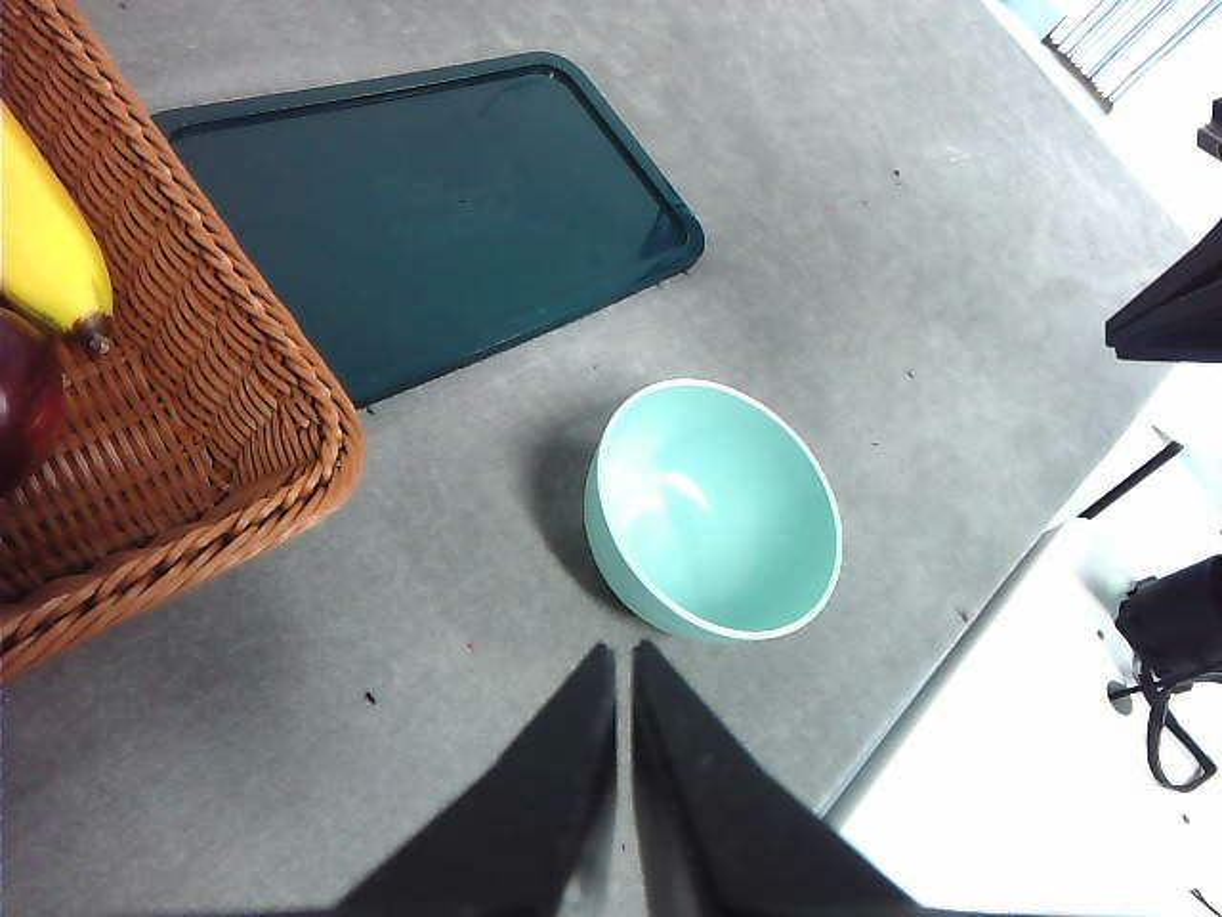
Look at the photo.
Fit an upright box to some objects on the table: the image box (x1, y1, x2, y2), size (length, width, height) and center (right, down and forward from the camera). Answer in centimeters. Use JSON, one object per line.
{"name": "mint green bowl", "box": [584, 380, 842, 640], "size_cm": [12.4, 11.9, 4.6], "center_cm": [4.1, 3.1, 39.8]}

